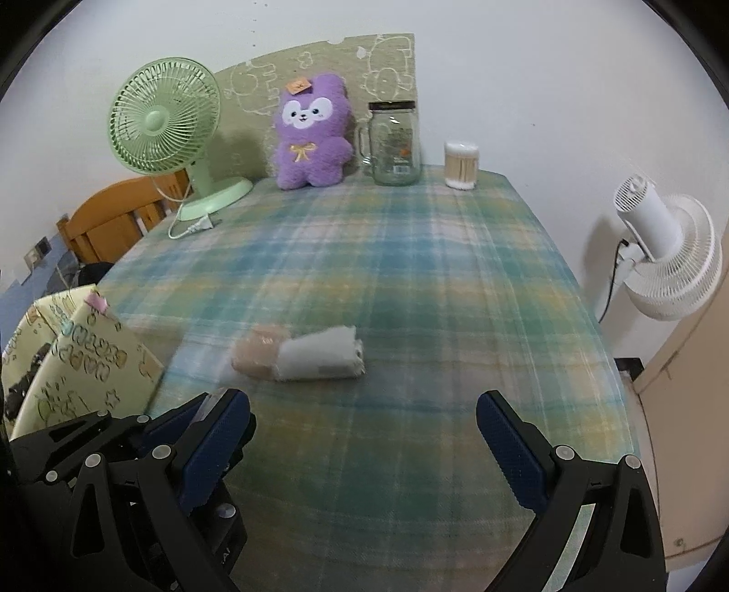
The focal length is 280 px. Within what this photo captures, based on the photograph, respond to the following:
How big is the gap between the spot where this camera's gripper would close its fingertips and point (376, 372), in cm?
5.3

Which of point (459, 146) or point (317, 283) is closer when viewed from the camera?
point (317, 283)

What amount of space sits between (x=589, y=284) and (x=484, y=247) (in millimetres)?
588

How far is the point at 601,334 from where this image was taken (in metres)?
0.175

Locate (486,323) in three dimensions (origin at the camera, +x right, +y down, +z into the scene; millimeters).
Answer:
(95, 8, 200)

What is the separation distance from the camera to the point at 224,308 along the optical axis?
245 millimetres

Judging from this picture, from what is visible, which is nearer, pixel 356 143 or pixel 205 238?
pixel 205 238

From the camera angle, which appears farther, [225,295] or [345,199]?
[345,199]

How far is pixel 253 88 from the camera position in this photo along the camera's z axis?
1.311 feet

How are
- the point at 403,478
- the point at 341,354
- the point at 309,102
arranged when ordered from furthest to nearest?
the point at 309,102 > the point at 341,354 > the point at 403,478

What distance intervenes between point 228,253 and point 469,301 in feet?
0.926

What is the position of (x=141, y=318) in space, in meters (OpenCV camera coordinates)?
(-0.255, 0.006, 0.251)

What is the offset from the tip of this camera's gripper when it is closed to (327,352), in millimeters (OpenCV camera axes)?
(-22, -12, 42)

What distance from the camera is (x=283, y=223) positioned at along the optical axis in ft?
1.174

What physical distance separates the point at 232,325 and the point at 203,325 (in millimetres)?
33

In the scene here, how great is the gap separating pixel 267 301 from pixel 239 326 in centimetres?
3.5

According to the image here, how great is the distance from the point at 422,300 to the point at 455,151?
287 mm

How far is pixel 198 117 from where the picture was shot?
0.307 metres

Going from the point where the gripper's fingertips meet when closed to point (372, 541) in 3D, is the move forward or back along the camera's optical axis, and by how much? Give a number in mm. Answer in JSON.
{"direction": "back", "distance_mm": 22}

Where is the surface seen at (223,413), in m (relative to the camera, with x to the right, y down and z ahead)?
(-0.050, 0.036, 0.088)

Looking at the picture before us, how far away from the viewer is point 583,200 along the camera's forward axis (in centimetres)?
44.4

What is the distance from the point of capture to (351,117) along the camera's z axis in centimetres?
41.2

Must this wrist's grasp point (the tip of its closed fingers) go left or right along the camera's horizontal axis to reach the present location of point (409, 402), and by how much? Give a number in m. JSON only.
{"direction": "right", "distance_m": 0.027}

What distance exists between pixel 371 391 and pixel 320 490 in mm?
69

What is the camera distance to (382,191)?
0.404 meters

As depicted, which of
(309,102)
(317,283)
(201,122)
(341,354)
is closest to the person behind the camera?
(341,354)

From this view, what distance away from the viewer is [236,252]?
12.50 inches
